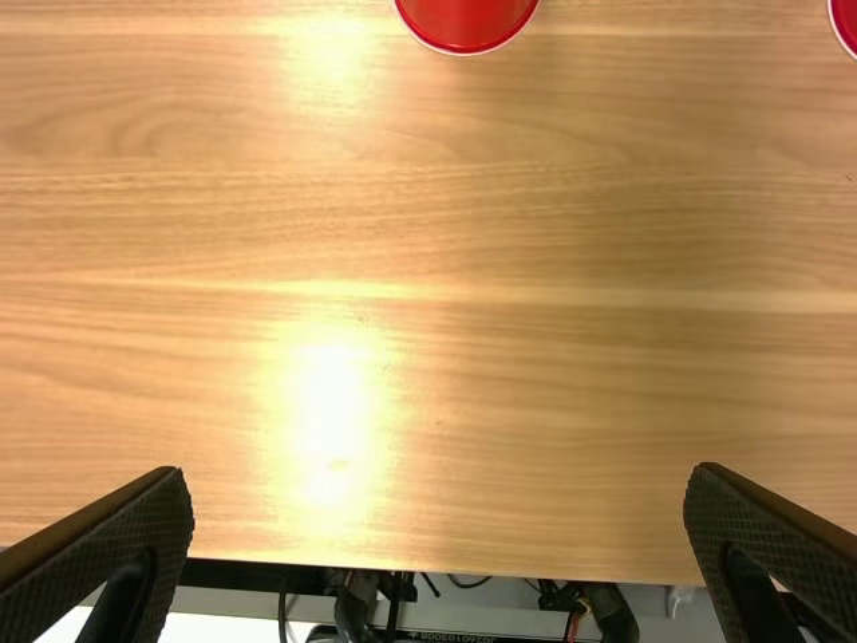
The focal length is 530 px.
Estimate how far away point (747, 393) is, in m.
0.320
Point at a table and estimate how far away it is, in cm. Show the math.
Pixel: (536, 403)
Edges: (428, 51), (428, 568)
Size in pixels = 568 - 51 = 517 px
True size ≈ 32.3 cm
Depth = focal length · true size / size in pixels = 530 · 32.3 / 517 = 33.1 cm
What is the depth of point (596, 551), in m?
0.325
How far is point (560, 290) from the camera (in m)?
0.322
